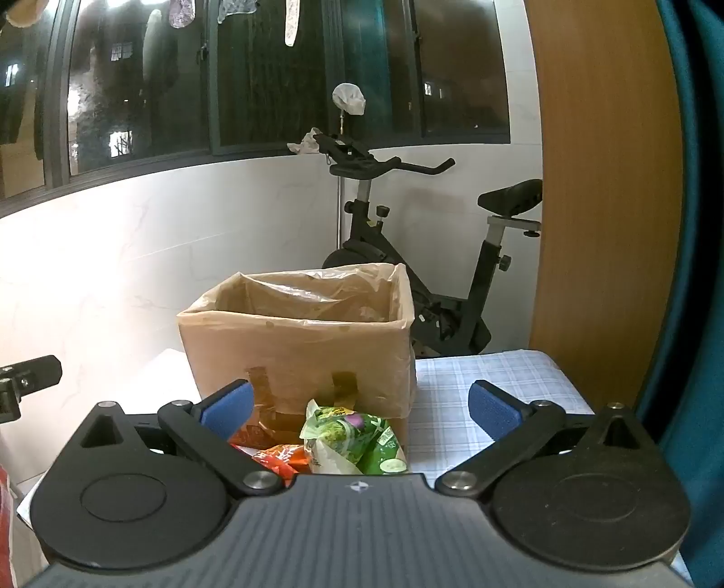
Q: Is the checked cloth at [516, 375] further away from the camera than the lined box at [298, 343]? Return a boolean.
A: true
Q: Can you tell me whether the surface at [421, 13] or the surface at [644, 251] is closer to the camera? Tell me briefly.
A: The surface at [644, 251] is closer.
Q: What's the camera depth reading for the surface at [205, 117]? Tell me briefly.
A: It's about 1250 mm away.
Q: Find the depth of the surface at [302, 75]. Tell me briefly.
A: Close to 1535 mm.
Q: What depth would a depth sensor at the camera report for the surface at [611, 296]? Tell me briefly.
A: 549 mm, roughly.
